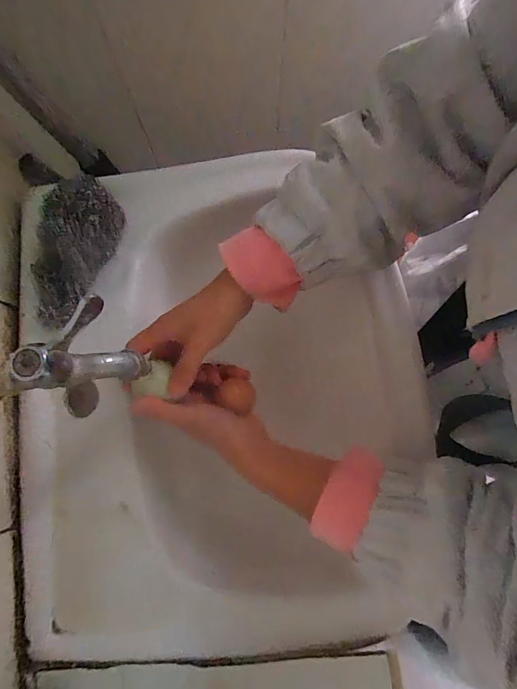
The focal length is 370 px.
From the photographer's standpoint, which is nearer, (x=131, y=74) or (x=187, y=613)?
(x=187, y=613)

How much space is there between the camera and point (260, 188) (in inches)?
15.58

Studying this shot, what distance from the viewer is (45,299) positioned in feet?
1.101

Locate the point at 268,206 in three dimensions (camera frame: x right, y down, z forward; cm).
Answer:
(0.9, -11.6, 30.8)

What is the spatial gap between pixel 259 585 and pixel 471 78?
0.411 m

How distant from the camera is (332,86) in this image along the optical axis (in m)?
0.498

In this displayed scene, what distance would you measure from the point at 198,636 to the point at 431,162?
0.411 m

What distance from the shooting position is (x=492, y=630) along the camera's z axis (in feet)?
0.633

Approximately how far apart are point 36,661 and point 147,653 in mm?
91

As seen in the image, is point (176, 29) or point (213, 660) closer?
point (213, 660)

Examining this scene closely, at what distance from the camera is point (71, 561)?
1.070 feet

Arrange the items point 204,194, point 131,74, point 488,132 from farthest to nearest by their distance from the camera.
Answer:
point 131,74, point 204,194, point 488,132

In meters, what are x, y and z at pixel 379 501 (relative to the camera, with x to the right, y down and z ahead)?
(0.082, 0.106, 0.248)

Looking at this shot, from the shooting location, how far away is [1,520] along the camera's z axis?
11.79 inches

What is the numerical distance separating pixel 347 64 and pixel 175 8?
219 millimetres

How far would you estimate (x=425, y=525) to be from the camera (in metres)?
0.231

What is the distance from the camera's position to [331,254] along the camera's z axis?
29.2 cm

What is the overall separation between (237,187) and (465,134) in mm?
223

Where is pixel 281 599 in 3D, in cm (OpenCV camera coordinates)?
(2.0, 22.7, 32.8)

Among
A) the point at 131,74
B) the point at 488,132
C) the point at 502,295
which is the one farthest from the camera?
the point at 131,74

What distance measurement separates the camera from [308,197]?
27.9 cm

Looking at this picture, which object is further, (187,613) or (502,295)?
(187,613)

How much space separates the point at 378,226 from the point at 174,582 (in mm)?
348
